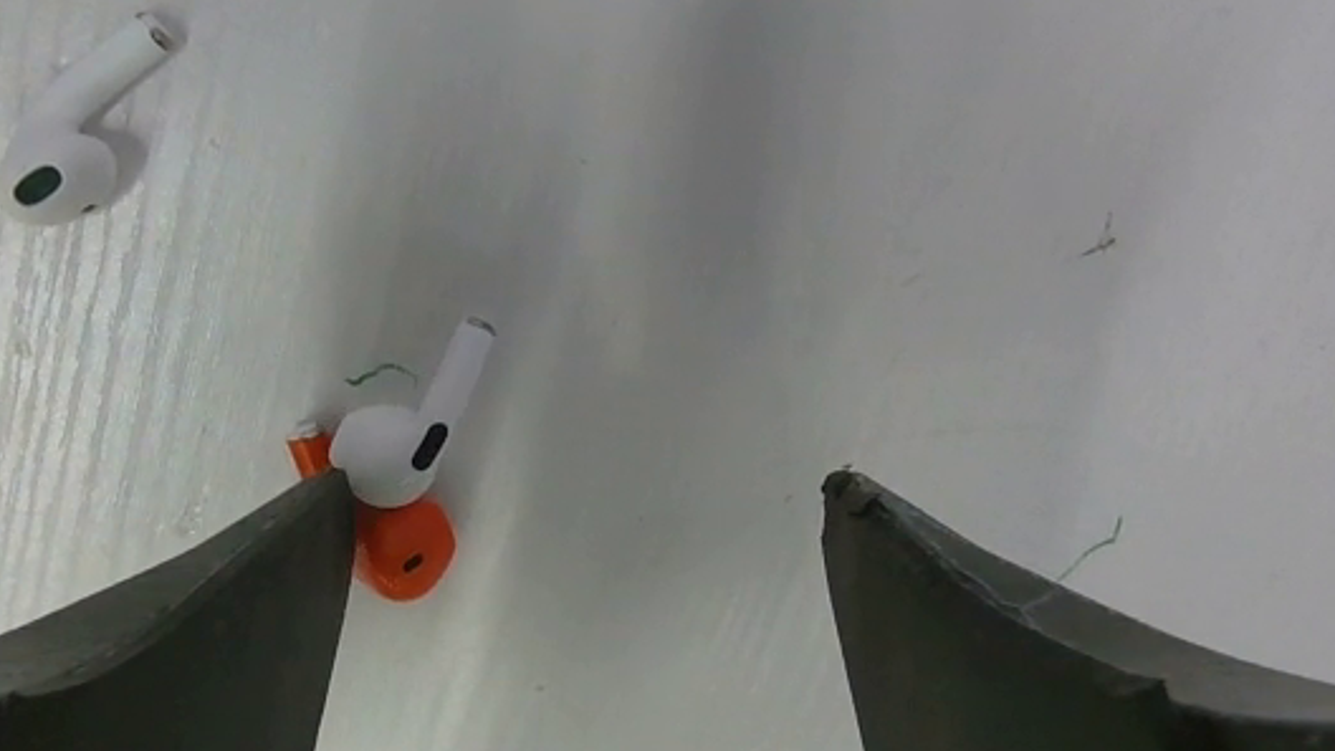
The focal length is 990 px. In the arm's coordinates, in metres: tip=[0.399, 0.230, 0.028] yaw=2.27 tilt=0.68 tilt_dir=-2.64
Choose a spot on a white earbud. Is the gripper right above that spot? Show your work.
White earbud: at (56, 175)
Spot straight below the gripper: (572, 460)
Error right in the image: about -0.069 m
Error up in the image: about 0.047 m
Image right, in the arm's axes = (cos(yaw), sin(yaw)) = (cos(2.27), sin(2.27)) = (-0.644, 0.765)
Image up, in the arm's axes = (-sin(yaw), cos(yaw)) = (-0.765, -0.644)
Move = error right * image right + error up * image up = -0.069 * (-0.644, 0.765) + 0.047 * (-0.765, -0.644) = (0.008, -0.083) m
Goal = tip + move = (0.399, 0.230) + (0.008, -0.083) = (0.407, 0.147) m
Length of the move = sqrt(0.008^2 + (-0.083)^2) = 0.083 m
Lined up (within 0.02 m)? 0.083 >= 0.02, so no
